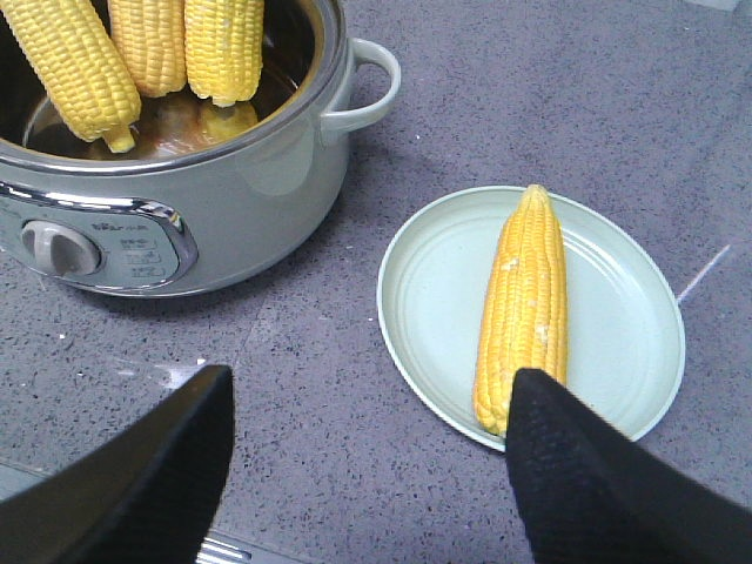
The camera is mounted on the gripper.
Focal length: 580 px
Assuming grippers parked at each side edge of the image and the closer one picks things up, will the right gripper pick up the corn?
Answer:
Yes
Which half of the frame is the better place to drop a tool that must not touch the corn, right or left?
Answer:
Left
